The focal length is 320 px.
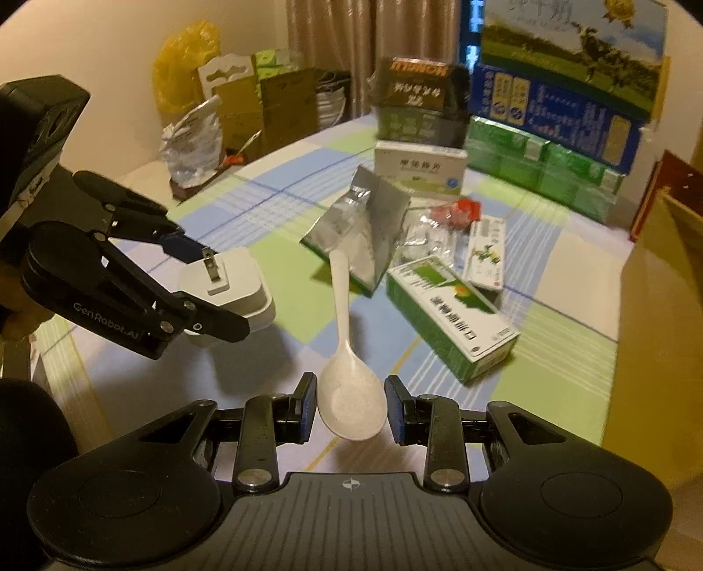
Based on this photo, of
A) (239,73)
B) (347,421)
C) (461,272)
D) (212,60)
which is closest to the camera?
(347,421)

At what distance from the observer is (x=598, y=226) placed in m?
0.40

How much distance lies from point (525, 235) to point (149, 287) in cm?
40.7

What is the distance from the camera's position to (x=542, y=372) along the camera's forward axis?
0.788 feet

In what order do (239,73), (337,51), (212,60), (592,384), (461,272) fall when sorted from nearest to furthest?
(592,384)
(461,272)
(212,60)
(239,73)
(337,51)

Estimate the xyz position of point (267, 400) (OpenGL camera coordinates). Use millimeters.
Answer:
(-25, -29, -93)

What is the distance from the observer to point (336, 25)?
128.1 centimetres

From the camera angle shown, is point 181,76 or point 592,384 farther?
point 181,76

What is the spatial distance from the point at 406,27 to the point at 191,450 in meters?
1.74

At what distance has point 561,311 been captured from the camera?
0.29 metres

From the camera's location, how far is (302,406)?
0.10 metres

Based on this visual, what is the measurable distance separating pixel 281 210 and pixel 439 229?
20.6cm

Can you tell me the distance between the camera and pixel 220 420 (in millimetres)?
85

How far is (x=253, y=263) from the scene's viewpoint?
0.22m

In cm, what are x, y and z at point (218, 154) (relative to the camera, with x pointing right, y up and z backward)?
(-49.0, 55.8, -107.0)

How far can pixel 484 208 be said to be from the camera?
1.367 feet

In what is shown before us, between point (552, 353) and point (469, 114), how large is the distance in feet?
1.38

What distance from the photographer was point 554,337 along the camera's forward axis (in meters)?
0.27

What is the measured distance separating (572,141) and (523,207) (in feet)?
0.46

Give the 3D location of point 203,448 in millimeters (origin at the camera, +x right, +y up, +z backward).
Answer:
(-35, -35, -69)

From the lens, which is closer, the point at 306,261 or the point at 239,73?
the point at 306,261

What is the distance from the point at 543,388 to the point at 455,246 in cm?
17.8

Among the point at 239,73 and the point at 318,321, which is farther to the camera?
the point at 239,73
